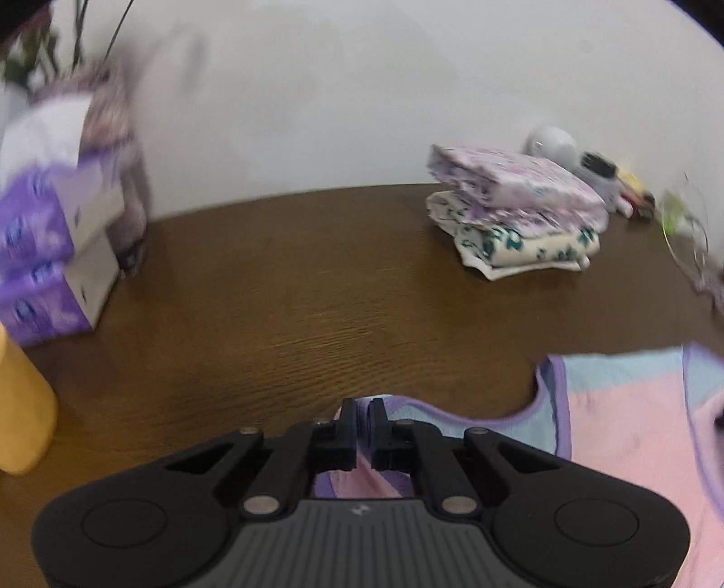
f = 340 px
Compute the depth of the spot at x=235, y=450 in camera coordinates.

That's 81 mm.

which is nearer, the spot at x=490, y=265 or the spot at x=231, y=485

The spot at x=231, y=485 is closest.

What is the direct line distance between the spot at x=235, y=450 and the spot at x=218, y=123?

I'd say 431 mm.

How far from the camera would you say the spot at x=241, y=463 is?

That's 76 mm.

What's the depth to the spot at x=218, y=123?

I'd estimate 351 mm.

